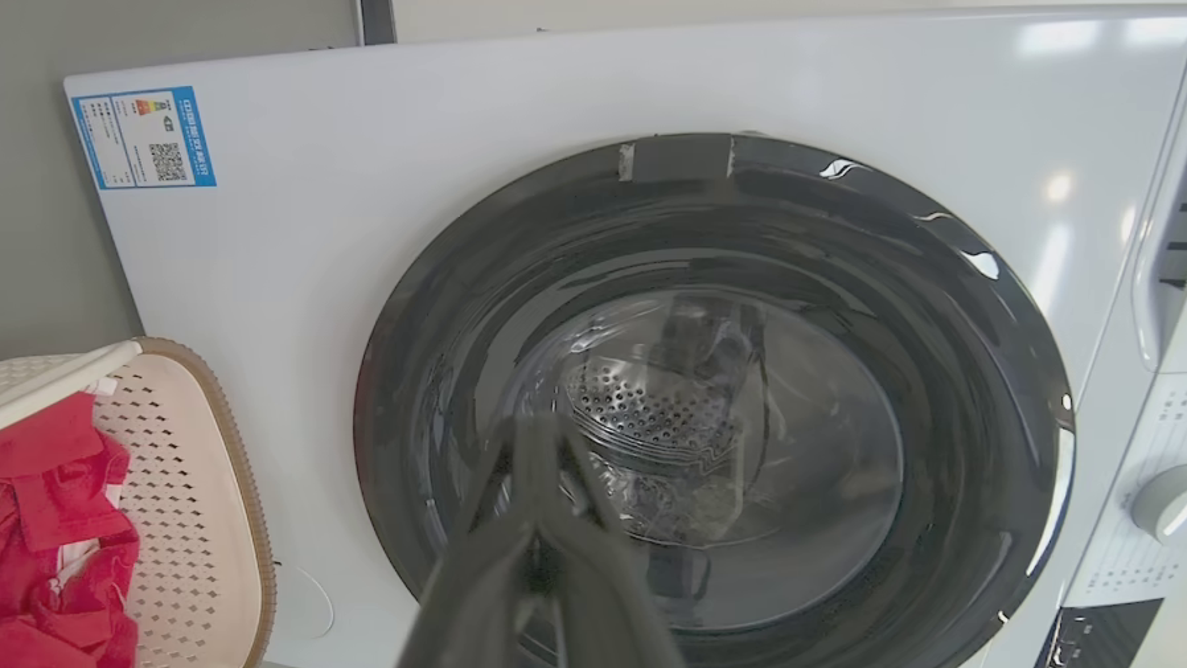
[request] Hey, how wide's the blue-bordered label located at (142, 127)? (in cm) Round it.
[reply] roughly 6 centimeters
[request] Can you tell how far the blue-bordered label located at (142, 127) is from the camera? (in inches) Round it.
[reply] roughly 18 inches
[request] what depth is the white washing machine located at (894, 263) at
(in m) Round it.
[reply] roughly 0.36 meters
